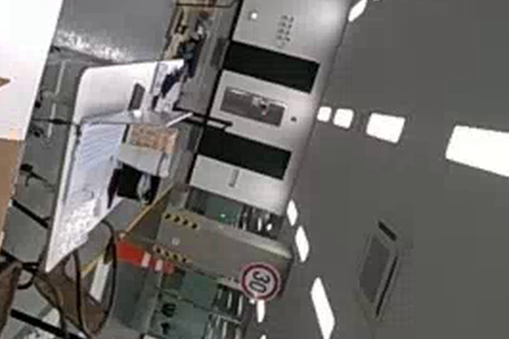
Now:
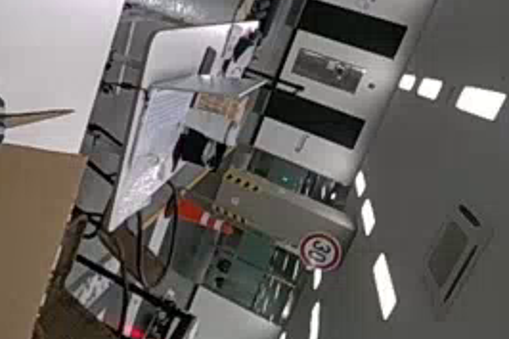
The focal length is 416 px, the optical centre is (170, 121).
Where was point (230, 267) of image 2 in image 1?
[175, 310]
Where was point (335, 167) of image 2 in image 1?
[268, 199]
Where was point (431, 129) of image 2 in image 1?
[348, 154]
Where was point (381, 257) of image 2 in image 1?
[317, 281]
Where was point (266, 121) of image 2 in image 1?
[200, 159]
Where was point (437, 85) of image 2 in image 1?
[349, 114]
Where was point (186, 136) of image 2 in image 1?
[120, 171]
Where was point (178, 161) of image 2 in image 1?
[114, 197]
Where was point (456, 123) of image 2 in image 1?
[367, 148]
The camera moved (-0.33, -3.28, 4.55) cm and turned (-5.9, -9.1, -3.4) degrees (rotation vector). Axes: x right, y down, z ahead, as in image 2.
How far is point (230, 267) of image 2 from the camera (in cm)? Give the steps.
Same point in image 1: (175, 310)
Lens distortion: small
Without the rotation = (175, 310) rotated by (5.9, 9.1, 3.4) degrees = (230, 264)
Shift in y = 264 - 267 = -3 px, too small to triangulate
Estimated depth ~ 1085.7 cm
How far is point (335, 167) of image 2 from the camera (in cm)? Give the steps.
Same point in image 1: (268, 199)
Lens distortion: small
Without the rotation = (268, 199) rotated by (5.9, 9.1, 3.4) degrees = (335, 166)
Shift in y = 166 - 167 = -1 px, too small to triangulate
Estimated depth ~ 979.9 cm
